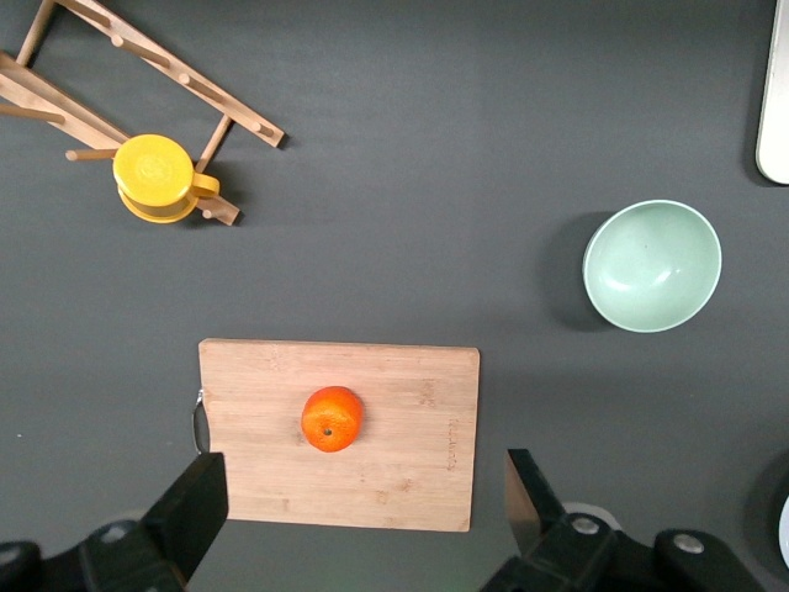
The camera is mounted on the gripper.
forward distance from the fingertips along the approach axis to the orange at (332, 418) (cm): 35
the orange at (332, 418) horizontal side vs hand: left
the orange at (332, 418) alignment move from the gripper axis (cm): 6 left and 10 down
